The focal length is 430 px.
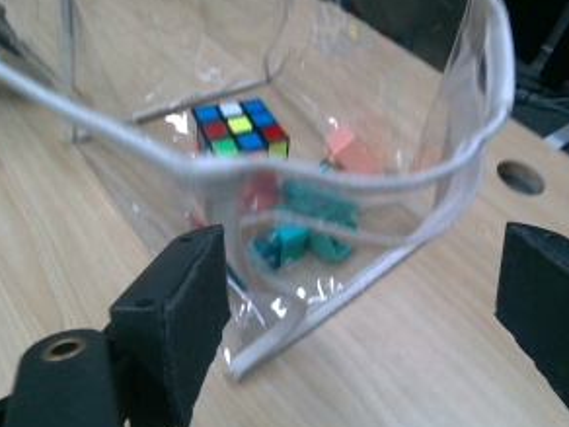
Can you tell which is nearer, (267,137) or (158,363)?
(158,363)

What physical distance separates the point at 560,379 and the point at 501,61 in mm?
120

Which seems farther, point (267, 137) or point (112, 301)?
point (267, 137)

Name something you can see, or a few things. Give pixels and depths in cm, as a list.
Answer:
- pinkish block (349,151): 29.9 cm
- puzzle cube (238,125): 30.8 cm

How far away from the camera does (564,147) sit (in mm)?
1527

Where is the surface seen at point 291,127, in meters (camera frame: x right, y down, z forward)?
(0.007, -0.082, 0.408)

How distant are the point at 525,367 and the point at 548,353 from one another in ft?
0.77

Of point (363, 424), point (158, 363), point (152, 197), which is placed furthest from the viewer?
point (152, 197)

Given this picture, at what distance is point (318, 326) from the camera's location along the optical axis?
0.28 m

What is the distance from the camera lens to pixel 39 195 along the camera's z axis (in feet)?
1.06

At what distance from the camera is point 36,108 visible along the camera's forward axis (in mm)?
389

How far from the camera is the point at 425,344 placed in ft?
0.90

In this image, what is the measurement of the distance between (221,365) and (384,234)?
15.8cm

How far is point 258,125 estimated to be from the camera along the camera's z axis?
310 millimetres

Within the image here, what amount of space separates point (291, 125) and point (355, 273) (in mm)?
172

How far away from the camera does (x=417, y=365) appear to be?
0.861 feet

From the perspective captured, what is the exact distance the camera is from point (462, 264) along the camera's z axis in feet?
1.05

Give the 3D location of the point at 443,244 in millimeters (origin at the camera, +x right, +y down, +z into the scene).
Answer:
(128, 25, 332)
